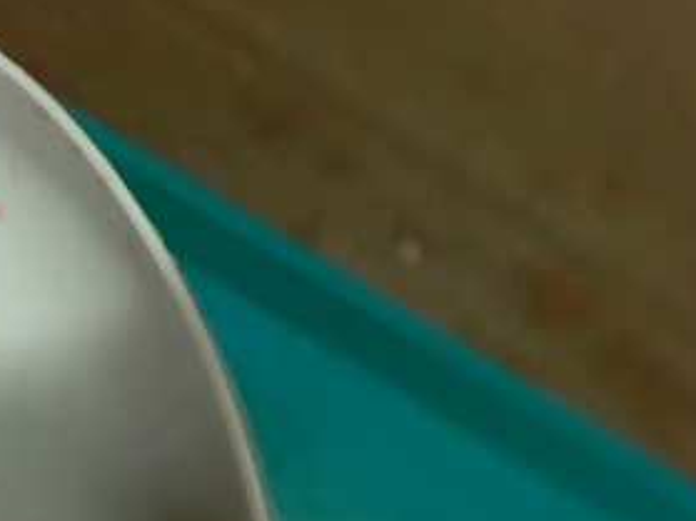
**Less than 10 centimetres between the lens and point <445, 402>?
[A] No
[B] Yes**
[A] No

